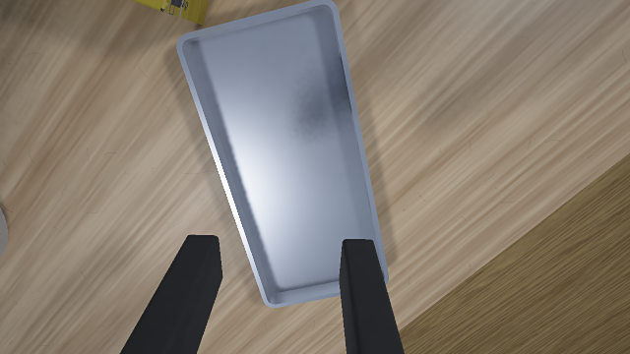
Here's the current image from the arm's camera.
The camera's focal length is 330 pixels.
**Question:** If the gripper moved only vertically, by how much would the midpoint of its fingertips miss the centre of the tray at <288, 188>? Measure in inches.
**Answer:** 0.4 inches

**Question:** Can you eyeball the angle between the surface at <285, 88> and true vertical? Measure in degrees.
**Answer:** 90 degrees

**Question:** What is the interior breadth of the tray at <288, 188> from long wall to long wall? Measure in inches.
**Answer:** 3.4 inches

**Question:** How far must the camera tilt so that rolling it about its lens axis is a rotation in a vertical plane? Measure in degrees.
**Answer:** 71 degrees

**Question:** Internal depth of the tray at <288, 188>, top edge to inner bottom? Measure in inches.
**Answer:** 0.5 inches

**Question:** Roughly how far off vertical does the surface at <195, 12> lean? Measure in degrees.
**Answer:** 0 degrees

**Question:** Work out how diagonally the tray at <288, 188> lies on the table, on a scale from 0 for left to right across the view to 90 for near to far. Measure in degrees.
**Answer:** 77 degrees

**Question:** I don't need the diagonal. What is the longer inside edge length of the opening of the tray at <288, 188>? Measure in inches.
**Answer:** 7.3 inches

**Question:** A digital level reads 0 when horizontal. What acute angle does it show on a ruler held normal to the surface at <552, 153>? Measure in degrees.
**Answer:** 90 degrees

